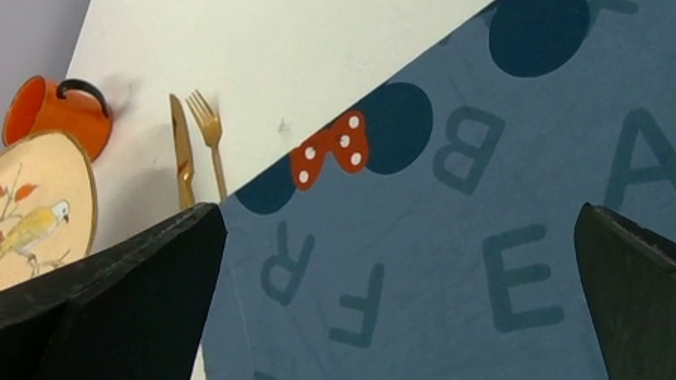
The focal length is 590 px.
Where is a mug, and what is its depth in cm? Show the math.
Position in the image: (74, 108)
Edges: (9, 107), (111, 123)
Span in pixels = √((111 − 9)² + (123 − 107)²) = 103 px
Actual span ≈ 11.8 cm
Depth = focal length × actual span ÷ span in pixels = 590 × 11.8 ÷ 103 = 67.6 cm
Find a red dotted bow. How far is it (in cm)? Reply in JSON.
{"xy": [346, 138], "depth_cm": 46.5}
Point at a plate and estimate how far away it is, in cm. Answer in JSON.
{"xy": [20, 223], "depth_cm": 51.8}
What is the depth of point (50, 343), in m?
0.078
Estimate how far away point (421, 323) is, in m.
0.372
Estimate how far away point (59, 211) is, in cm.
50.1
